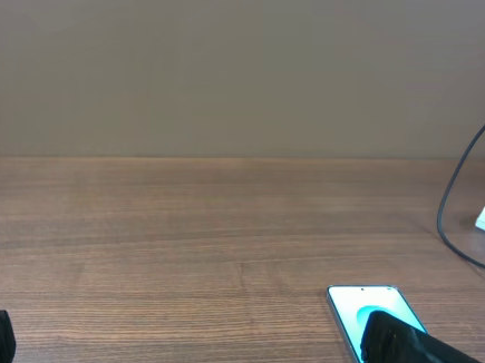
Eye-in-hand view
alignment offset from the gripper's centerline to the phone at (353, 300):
6.0 inches to the right, 6.3 inches down
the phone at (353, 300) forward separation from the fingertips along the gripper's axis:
7.6 inches
